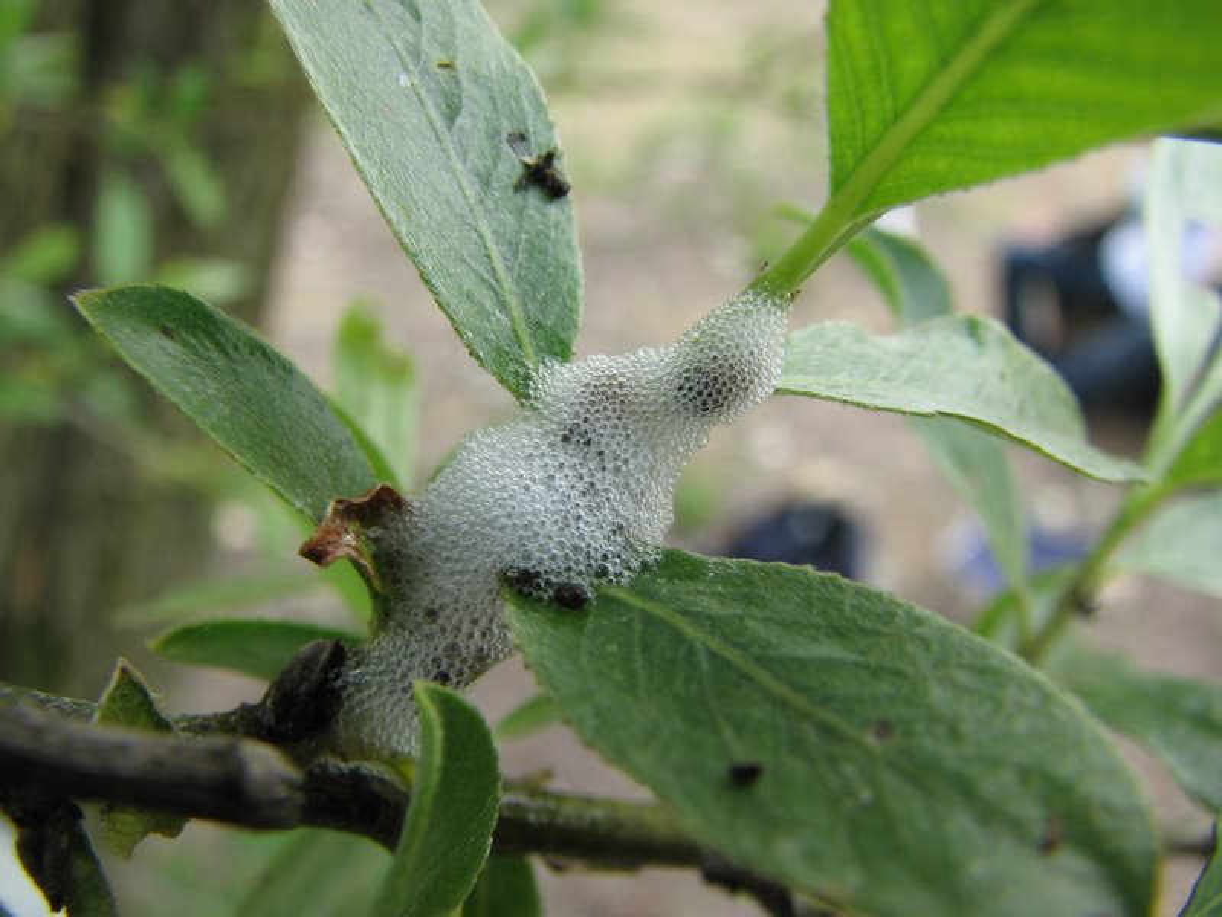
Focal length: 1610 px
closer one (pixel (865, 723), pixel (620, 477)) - Pixel (865, 723).
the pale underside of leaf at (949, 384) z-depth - 13 cm.
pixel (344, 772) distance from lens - 12 cm.
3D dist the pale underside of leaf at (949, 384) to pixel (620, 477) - 3 cm.
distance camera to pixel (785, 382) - 12 cm.
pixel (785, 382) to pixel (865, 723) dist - 3 cm.
